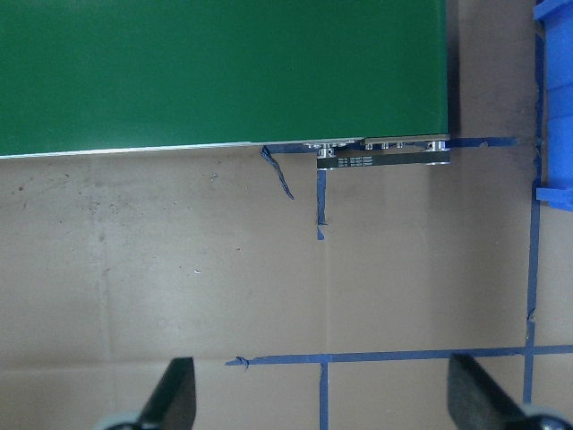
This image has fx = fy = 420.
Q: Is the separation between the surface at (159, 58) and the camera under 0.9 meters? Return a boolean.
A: True
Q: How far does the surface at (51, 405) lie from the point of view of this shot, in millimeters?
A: 484
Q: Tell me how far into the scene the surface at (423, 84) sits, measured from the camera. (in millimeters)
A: 379
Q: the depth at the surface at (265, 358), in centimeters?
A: 47.9
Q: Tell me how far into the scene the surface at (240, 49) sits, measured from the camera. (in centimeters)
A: 37.5
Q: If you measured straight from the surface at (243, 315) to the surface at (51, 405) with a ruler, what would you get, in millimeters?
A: 250
